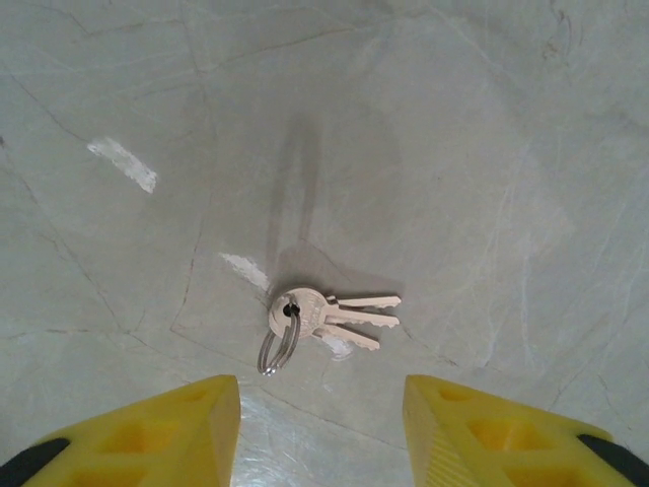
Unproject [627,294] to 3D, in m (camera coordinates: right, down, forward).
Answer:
(0.104, 0.017, 0.133)

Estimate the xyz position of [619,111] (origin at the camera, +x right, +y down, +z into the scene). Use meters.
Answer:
(0.077, -0.034, 0.100)

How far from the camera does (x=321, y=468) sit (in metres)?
0.172

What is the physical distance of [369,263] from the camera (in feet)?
0.389

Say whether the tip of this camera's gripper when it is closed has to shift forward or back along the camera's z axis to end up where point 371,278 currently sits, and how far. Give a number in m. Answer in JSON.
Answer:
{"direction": "forward", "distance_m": 0.029}

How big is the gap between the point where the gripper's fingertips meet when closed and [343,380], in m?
0.054

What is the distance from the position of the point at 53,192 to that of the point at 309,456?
0.452 feet

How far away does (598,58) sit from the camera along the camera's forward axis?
0.307 feet

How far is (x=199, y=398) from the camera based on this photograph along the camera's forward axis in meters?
0.078

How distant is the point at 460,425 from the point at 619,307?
0.346 ft

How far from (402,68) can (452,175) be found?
3.1cm

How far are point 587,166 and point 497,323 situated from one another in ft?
0.186

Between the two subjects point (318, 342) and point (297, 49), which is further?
point (318, 342)

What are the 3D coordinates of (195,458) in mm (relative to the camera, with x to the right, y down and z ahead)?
(-19, 33, 62)

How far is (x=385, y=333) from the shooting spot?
134 millimetres

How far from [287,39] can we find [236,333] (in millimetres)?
87

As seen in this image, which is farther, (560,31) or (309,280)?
(309,280)

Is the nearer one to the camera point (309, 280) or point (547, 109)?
point (547, 109)

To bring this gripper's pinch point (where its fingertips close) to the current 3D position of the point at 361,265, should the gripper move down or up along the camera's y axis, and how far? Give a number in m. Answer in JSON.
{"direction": "up", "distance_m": 0.029}

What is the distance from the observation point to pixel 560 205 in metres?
0.113

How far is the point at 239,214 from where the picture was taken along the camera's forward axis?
4.23 inches

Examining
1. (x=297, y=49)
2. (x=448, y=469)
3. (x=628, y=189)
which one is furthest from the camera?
(x=628, y=189)

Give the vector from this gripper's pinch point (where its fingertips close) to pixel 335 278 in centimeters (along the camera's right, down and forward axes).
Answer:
(0.4, -2.5, 2.8)

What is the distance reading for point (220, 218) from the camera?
108 mm

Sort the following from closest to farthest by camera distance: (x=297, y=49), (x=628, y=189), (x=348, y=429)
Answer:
(x=297, y=49) < (x=628, y=189) < (x=348, y=429)

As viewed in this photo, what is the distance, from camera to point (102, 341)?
4.99 inches

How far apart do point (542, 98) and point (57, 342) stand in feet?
0.514
